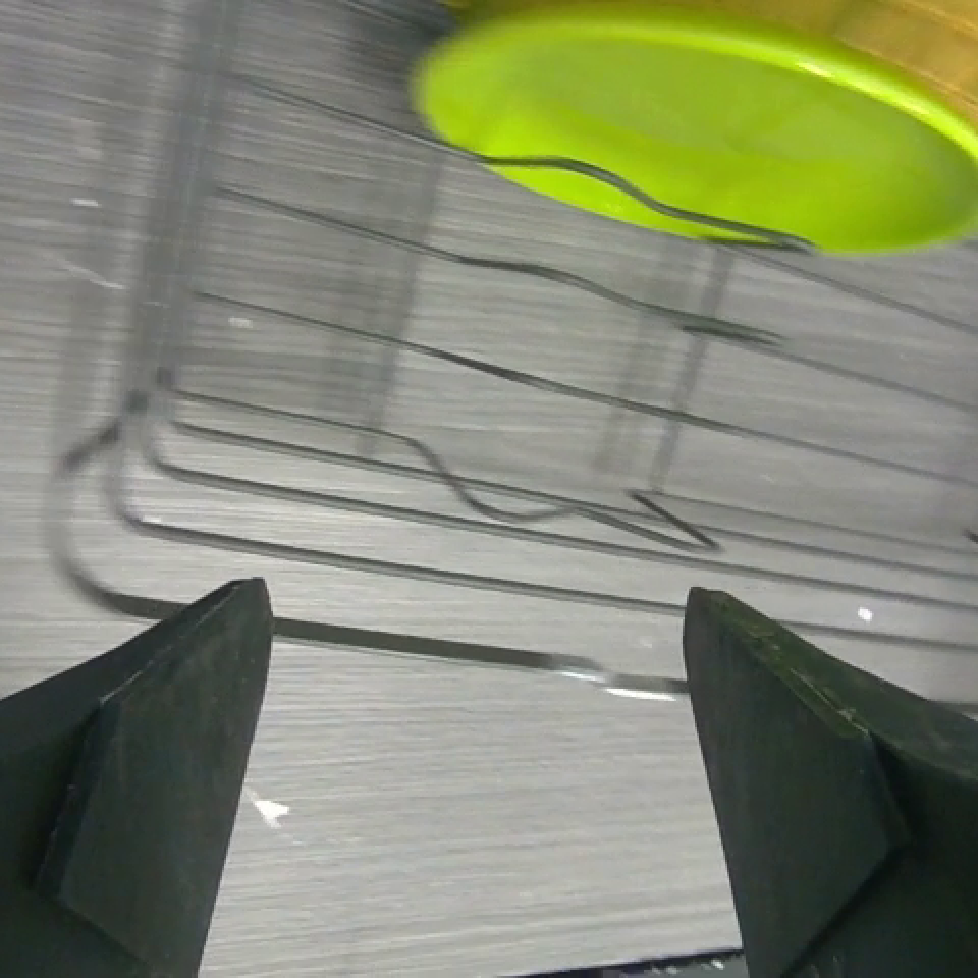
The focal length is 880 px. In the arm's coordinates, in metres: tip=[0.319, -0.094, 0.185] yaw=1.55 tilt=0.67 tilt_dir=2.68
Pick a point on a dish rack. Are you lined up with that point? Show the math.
Dish rack: pixel (510, 408)
Spot straight below the gripper: (318, 418)
Gap right in the image ≈ 0.069 m
Gap up in the image ≈ -0.001 m
Image right, in the arm's axes = (cos(yaw), sin(yaw)) = (cos(1.55), sin(1.55)) = (0.021, 1.000)
Image up, in the arm's axes = (-sin(yaw), cos(yaw)) = (-1.000, 0.021)
Move = gap right × image right + gap up × image up = 0.069 × (0.021, 1.000) + (-0.001) × (-1.000, 0.021) = (0.002, 0.069) m
Target = tip + move = (0.319, -0.094) + (0.002, 0.069) = (0.321, -0.025) m
Length of the move = √(0.002² + 0.069²) = 0.069 m
Lined up (within 0.02 m)? 0.069 ≥ 0.02, so no
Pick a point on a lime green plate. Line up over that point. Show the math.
Lime green plate: pixel (761, 131)
Spot straight below the gripper: (318, 418)
Gap right in the image ≈ 0.103 m
Gap up in the image ≈ 0.086 m
Image right, in the arm's axes = (cos(yaw), sin(yaw)) = (cos(1.55), sin(1.55)) = (0.021, 1.000)
Image up, in the arm's axes = (-sin(yaw), cos(yaw)) = (-1.000, 0.021)
Move = gap right × image right + gap up × image up = 0.103 × (0.021, 1.000) + 0.086 × (-1.000, 0.021) = (-0.084, 0.105) m
Target = tip + move = (0.319, -0.094) + (-0.084, 0.105) = (0.235, 0.011) m
Length of the move = √((-0.084)² + 0.105²) = 0.134 m
Lined up before moving (within 0.02 m)? 0.134 ≥ 0.02, so no
